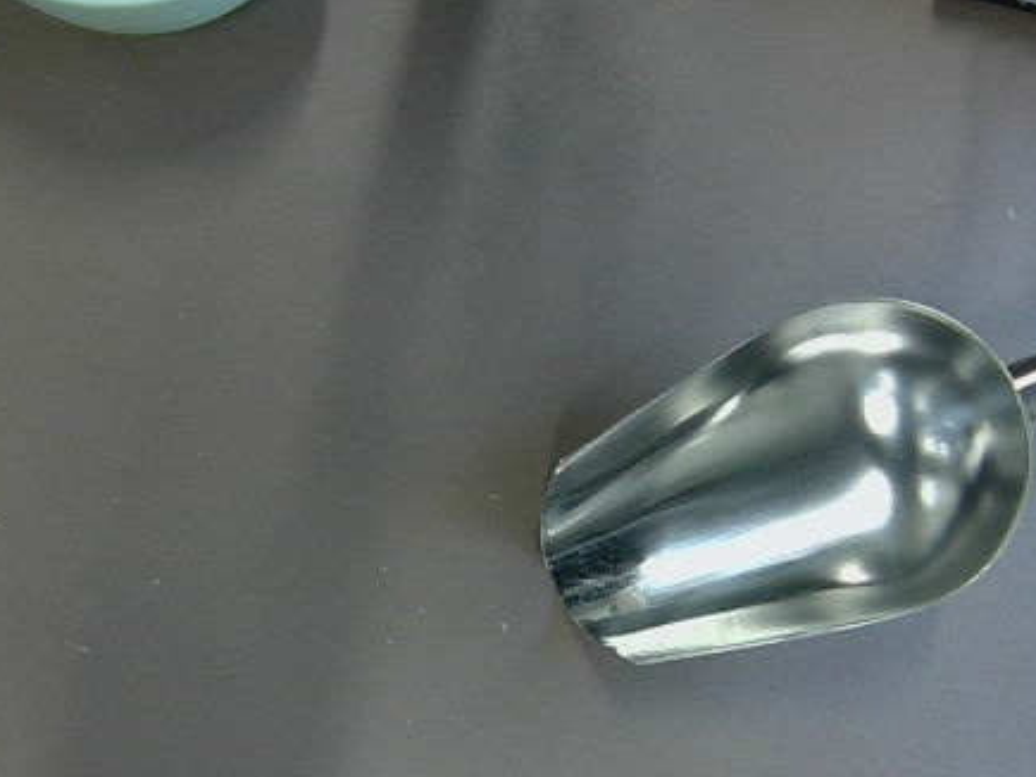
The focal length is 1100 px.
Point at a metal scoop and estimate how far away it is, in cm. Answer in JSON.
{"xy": [789, 482], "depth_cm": 34.4}
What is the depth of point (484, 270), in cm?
37.0
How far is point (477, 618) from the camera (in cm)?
36.2
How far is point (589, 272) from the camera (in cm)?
37.1
